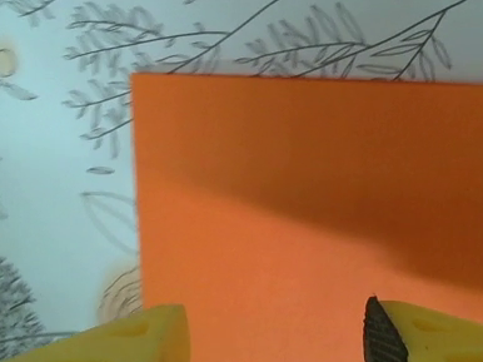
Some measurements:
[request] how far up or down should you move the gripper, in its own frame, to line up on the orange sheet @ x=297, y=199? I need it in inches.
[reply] The gripper's vertical error to the orange sheet @ x=297, y=199, expressed in its own frame, is 0.3 inches up.
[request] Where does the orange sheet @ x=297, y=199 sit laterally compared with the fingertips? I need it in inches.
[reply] Lining my fingers up with the orange sheet @ x=297, y=199 takes a sideways move of 0.2 inches to the right.
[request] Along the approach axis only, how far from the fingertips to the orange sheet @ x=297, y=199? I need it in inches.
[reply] The axial distance from the jaws to the orange sheet @ x=297, y=199 is 1.2 inches.
